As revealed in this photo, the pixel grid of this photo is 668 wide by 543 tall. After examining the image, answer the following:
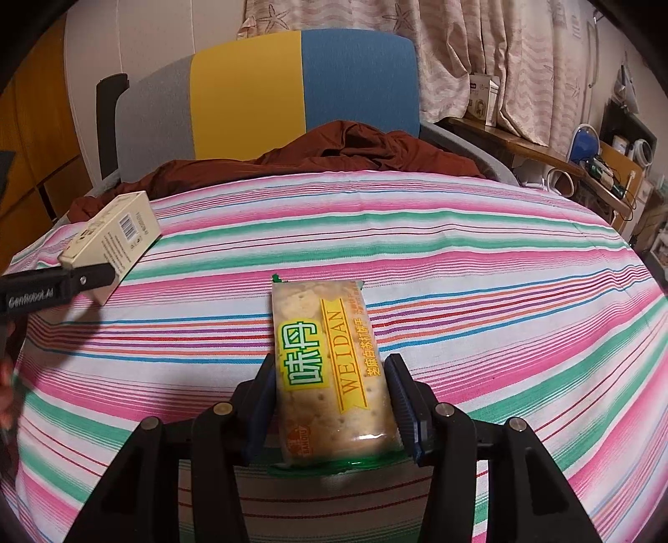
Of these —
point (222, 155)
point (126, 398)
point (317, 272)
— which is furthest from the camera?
point (222, 155)

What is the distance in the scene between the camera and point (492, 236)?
0.20m

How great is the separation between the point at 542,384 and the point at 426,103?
1.06 m

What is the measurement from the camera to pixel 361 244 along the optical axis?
0.19 metres

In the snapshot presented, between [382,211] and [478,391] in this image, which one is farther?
[382,211]

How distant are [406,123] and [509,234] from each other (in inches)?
27.26

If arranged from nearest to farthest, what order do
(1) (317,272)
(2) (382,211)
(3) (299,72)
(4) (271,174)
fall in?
1. (1) (317,272)
2. (2) (382,211)
3. (4) (271,174)
4. (3) (299,72)

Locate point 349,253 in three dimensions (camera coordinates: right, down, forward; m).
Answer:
(0.013, -0.028, 0.186)

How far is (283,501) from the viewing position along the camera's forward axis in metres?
0.08

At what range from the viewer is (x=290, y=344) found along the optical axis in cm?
11.1

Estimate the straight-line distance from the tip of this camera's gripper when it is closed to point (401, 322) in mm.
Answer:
45

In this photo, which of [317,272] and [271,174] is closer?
[317,272]

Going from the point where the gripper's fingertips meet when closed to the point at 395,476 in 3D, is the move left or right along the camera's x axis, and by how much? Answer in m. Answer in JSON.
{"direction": "right", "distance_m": 0.026}

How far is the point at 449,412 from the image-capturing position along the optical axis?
0.241ft

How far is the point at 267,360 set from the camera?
10.9 cm

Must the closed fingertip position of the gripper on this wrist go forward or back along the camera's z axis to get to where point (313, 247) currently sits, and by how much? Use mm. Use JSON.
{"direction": "forward", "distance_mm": 63}

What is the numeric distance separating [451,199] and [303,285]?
0.21 metres

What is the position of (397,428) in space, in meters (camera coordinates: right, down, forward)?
(0.026, 0.054, 0.090)

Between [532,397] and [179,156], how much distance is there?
1.00m

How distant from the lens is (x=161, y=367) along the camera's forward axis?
0.12 m

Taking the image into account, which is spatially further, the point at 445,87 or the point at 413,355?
the point at 445,87

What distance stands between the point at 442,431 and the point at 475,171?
51.0 centimetres

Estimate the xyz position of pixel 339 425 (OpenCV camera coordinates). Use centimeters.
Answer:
(0.3, 5.0, 8.8)

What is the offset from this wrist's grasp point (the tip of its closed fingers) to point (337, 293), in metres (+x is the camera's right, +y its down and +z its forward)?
(0.002, -0.036, 0.004)

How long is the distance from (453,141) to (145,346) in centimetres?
73.7

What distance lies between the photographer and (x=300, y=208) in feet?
0.77

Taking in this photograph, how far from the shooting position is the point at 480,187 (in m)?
0.28
